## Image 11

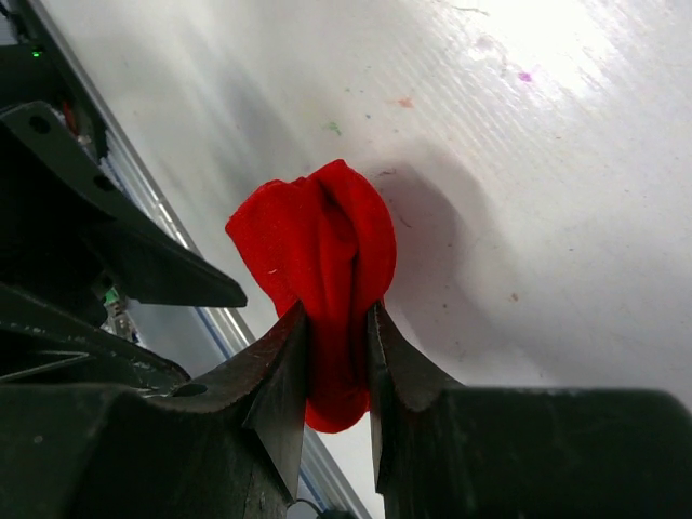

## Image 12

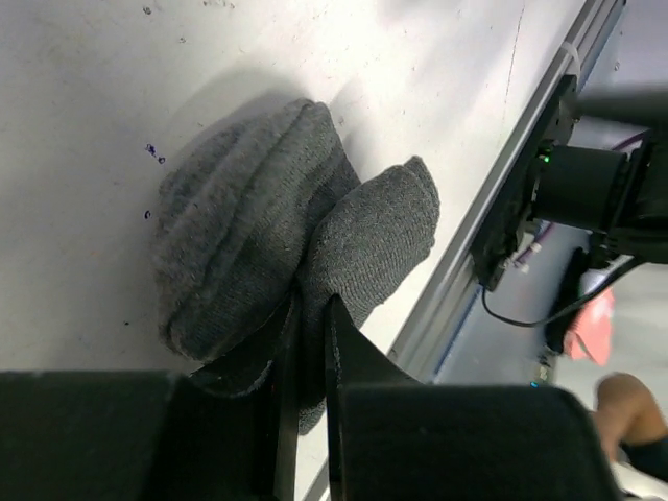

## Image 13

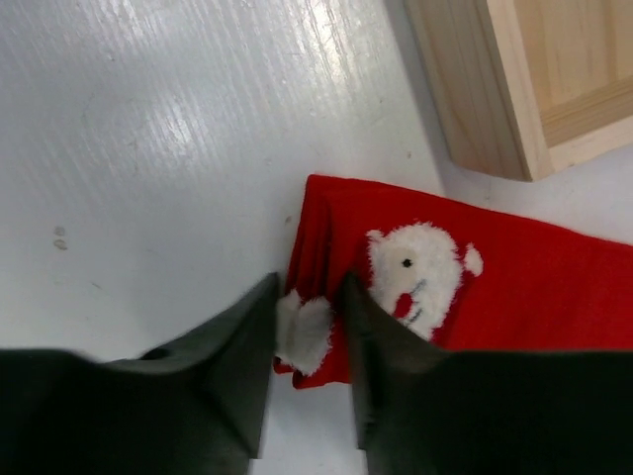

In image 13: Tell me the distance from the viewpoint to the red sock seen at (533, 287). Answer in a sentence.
The camera is separated from the red sock seen at (533, 287) by 15 cm.
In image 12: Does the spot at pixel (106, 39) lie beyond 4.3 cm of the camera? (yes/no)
Yes.
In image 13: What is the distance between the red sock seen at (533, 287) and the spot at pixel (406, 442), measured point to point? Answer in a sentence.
The red sock seen at (533, 287) and the spot at pixel (406, 442) are 12 cm apart.
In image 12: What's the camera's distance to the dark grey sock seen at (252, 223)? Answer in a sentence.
From the look of it, the dark grey sock seen at (252, 223) is 11 cm from the camera.
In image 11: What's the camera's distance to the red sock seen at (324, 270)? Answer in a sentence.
Along the camera's viewing axis, the red sock seen at (324, 270) is 12 cm out.
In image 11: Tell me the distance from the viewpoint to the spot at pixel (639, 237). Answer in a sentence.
The range from the camera to the spot at pixel (639, 237) is 10 cm.
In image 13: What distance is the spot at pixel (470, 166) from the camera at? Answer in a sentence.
The picture puts the spot at pixel (470, 166) at a depth of 13 cm.
